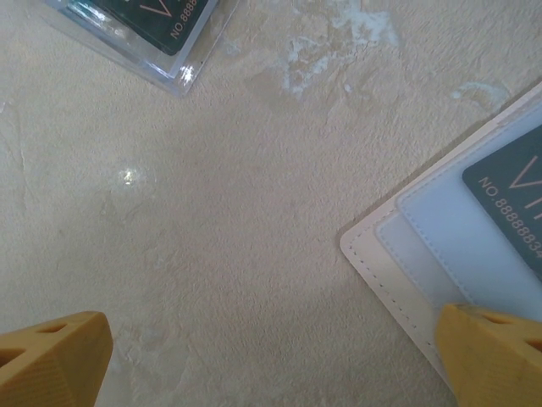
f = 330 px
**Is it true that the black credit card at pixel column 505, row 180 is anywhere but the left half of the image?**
Yes.

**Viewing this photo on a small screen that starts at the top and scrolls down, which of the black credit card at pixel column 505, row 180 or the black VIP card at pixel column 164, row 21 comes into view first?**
The black VIP card.

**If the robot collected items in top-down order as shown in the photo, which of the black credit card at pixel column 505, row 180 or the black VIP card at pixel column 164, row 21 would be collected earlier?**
The black VIP card.

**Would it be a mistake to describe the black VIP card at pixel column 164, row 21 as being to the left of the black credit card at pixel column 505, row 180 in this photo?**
No.

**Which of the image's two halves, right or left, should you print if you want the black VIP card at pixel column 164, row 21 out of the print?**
Right.

